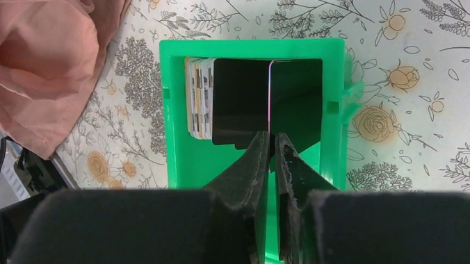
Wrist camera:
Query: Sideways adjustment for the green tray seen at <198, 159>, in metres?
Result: Around 0.053 m left.
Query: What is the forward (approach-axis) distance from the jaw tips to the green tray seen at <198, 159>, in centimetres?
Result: Approx. 2.4 cm.
